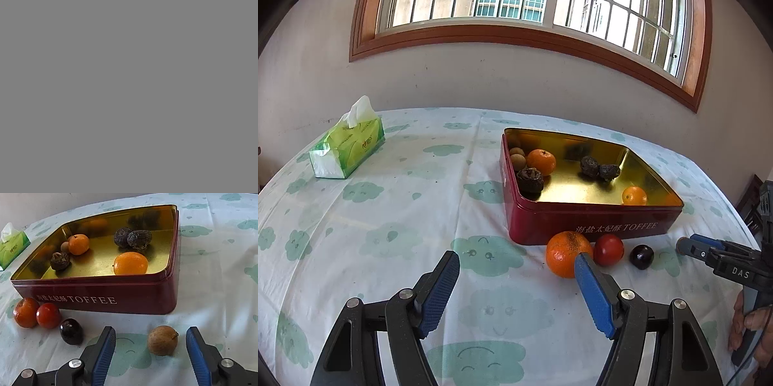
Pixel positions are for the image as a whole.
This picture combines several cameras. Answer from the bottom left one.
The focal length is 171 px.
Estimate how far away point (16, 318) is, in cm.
17.1
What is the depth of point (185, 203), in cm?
39.0
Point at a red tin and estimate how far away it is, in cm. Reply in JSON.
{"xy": [95, 298], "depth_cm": 17.0}
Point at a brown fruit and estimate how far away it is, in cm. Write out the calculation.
Pixel: (163, 340)
Opposite edges: (147, 338), (177, 342)
Apparent size = sqrt((177 - 147)^2 + (342 - 338)^2) = 30 px
True size: about 2.4 cm
Distance = focal length * true size / apparent size = 171 * 2.4 / 30 = 13.7 cm
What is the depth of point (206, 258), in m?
0.22
